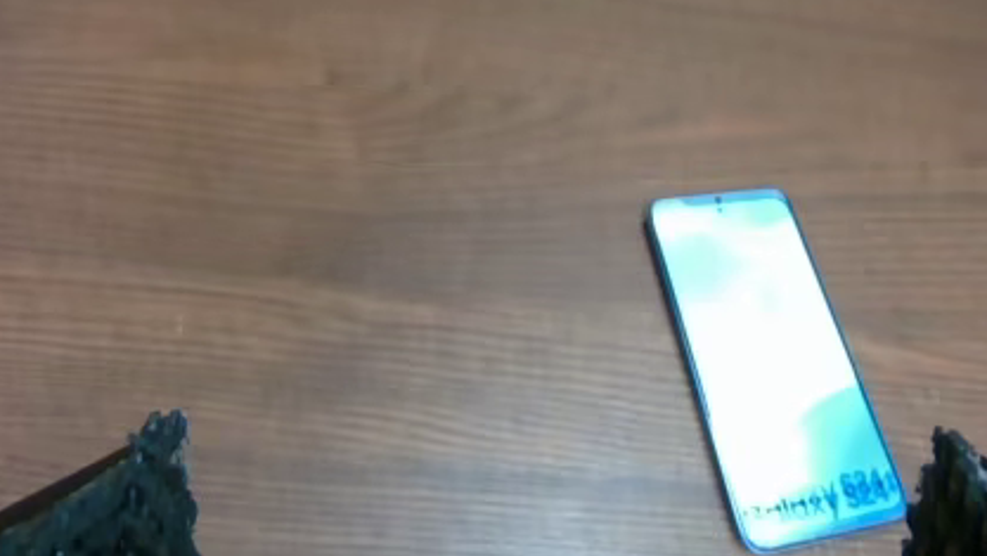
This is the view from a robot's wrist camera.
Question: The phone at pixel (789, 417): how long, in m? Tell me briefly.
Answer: About 0.158 meters.

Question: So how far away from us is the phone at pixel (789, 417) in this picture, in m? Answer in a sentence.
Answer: I'd estimate 0.325 meters.

